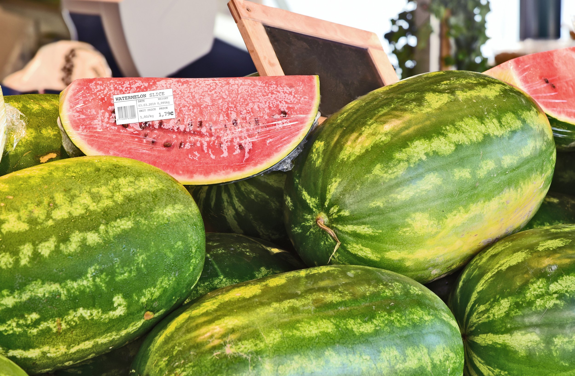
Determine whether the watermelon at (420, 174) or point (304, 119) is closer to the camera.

The watermelon at (420, 174)

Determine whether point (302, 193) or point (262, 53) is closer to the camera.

Point (302, 193)

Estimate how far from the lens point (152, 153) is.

675 millimetres

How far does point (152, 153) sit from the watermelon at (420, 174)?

339 millimetres

